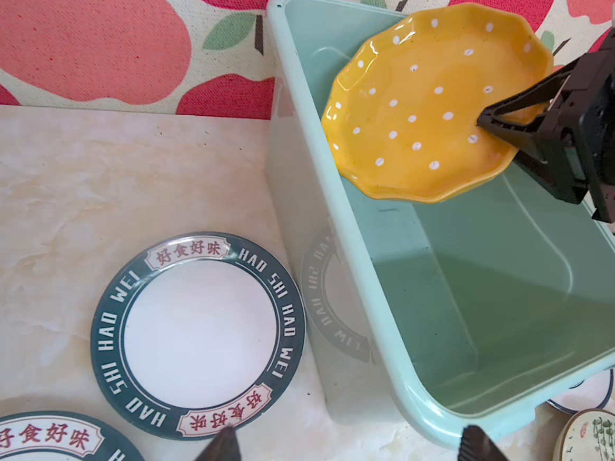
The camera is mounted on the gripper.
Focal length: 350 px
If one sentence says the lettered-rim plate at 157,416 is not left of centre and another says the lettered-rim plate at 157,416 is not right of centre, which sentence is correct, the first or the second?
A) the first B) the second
B) the second
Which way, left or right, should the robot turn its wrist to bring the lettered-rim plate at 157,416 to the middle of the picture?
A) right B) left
B) left
